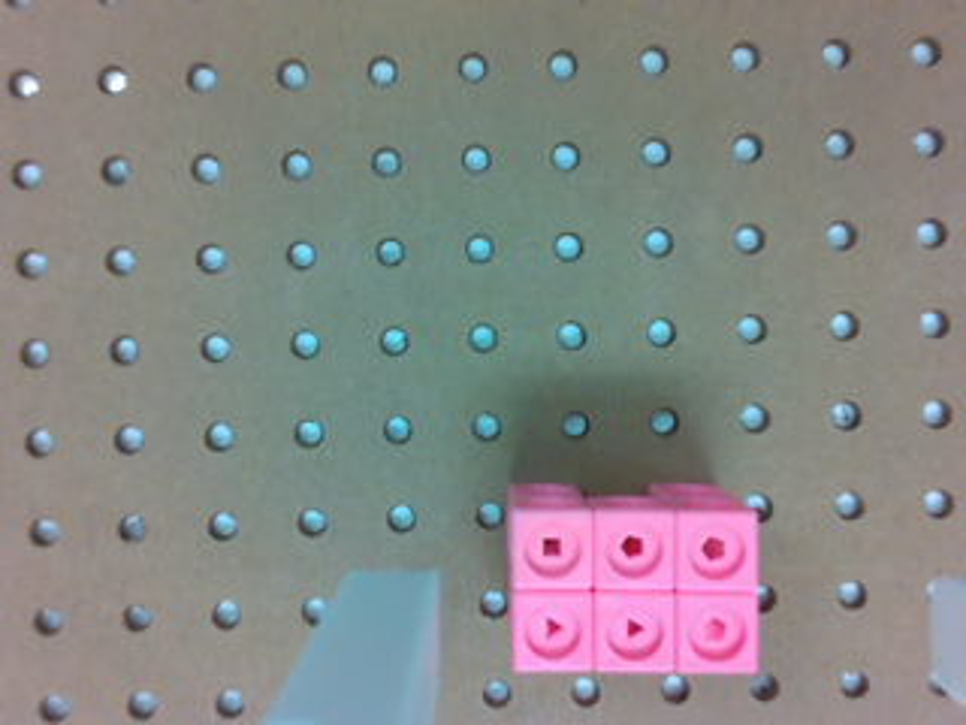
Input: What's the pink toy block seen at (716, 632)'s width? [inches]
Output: Approx. 0.7in
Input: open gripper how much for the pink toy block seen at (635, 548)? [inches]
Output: Approx. 0.7in
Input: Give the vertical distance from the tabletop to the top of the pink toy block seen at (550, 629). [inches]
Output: Approx. 1.6in
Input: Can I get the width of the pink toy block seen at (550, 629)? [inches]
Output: Approx. 0.8in
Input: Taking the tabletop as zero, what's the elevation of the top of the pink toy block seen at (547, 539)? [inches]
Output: Approx. 1.6in
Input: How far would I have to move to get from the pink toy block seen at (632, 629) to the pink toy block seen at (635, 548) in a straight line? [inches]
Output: Approx. 0.8in
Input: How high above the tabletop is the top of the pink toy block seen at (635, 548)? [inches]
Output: Approx. 1.6in
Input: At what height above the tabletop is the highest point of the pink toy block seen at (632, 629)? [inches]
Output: Approx. 1.6in
